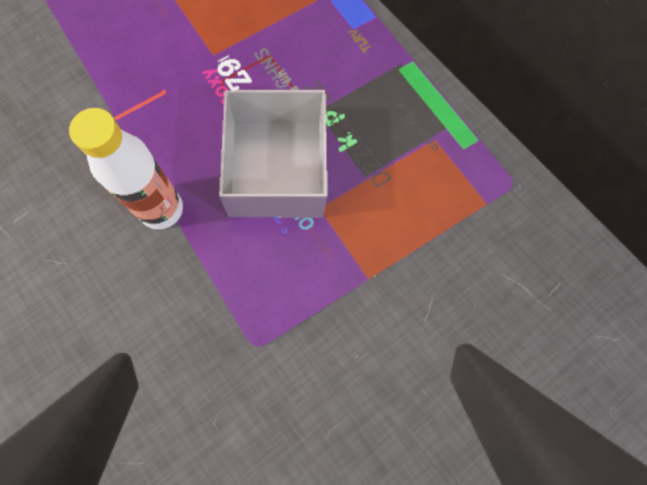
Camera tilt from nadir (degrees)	18
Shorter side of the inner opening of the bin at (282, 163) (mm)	90
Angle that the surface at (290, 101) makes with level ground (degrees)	90
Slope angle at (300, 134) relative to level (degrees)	0
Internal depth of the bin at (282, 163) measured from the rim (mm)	49
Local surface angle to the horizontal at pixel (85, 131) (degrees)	0
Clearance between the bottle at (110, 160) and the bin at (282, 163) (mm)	47
